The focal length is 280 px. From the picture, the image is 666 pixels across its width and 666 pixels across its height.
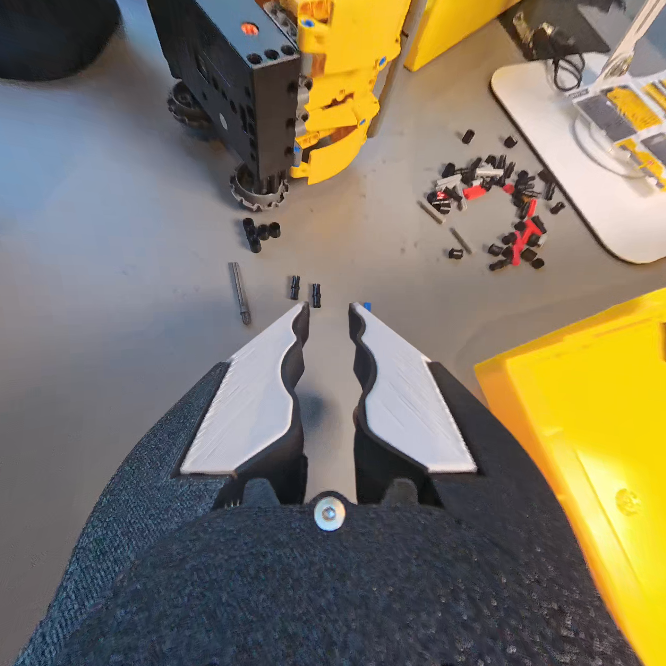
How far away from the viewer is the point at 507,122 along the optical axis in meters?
0.258

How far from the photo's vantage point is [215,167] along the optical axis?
8.22 inches

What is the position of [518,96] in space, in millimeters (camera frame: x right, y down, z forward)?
(174, -223, 263)

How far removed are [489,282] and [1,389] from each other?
306 mm

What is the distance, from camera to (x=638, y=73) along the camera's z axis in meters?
0.304

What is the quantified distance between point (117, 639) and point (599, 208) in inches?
13.78

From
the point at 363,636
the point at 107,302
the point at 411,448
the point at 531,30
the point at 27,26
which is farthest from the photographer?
the point at 531,30

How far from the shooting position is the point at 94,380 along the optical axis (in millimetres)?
158

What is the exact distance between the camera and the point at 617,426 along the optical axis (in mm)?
179

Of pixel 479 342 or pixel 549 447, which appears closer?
pixel 549 447

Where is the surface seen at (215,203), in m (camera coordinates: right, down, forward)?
(-0.084, -0.093, 0.200)

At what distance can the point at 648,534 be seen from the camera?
163mm

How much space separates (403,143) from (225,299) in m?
0.198

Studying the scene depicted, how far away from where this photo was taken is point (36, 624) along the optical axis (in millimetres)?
126

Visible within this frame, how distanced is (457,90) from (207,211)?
0.848 feet

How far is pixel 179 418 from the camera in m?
0.074

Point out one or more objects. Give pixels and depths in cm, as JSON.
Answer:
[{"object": "grey axle", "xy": [239, 293], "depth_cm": 17.6}]

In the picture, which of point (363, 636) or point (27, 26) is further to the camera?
point (27, 26)
